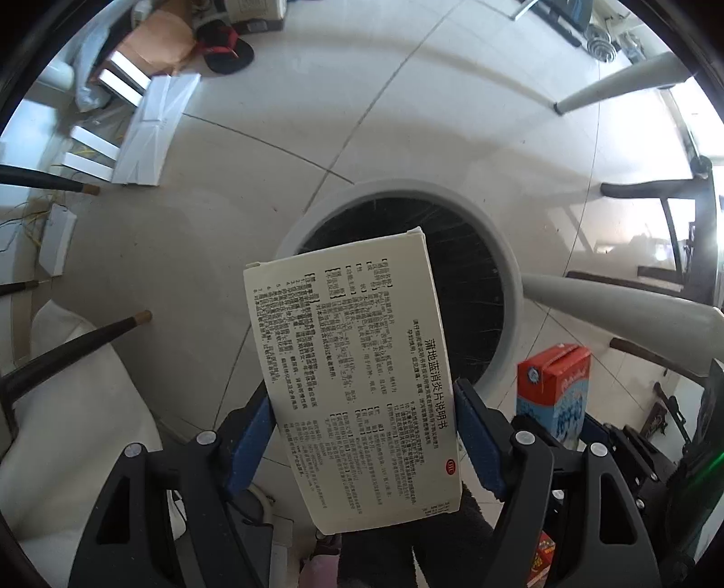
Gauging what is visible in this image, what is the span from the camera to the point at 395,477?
0.104m

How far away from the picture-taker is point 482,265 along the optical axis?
0.279 metres

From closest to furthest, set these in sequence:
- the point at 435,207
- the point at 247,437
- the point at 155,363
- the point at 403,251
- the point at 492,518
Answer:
the point at 247,437 < the point at 403,251 < the point at 435,207 < the point at 155,363 < the point at 492,518

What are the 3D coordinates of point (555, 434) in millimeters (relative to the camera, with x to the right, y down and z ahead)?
(118, 78, 128)

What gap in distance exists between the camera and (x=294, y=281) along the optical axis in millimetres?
100

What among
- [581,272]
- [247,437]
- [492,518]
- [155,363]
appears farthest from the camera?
[492,518]

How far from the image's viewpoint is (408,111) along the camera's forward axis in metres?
0.456

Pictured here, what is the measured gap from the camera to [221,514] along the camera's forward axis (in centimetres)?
4.4

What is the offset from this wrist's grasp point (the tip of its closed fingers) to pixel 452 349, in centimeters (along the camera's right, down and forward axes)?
(10.9, 1.6, 19.8)

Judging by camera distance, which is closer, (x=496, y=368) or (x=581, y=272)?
(x=496, y=368)

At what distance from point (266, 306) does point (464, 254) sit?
0.819ft

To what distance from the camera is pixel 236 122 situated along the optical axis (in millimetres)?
408

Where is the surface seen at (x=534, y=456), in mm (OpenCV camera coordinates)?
(49, 43, 61)

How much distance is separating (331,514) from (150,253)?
56.3 centimetres

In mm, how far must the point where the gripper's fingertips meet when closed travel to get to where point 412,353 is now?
37

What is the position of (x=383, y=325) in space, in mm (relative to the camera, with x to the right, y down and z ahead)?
(7, 6, 102)

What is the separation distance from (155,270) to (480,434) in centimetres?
58.8

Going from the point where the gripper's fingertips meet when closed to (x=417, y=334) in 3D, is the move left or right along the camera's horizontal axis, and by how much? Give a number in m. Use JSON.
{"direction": "right", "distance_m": 0.020}

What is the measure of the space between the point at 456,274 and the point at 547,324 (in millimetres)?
463

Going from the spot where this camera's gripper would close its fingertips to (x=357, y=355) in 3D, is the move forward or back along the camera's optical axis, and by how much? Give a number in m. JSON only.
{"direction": "back", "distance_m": 0.028}

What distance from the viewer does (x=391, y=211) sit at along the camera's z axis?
0.919 feet

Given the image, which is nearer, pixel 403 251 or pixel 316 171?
pixel 403 251

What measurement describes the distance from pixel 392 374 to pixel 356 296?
0.106 ft

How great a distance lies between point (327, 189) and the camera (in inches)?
18.34

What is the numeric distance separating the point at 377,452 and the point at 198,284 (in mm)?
488

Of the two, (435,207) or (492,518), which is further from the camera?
(492,518)

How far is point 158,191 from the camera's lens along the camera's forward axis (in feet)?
1.329
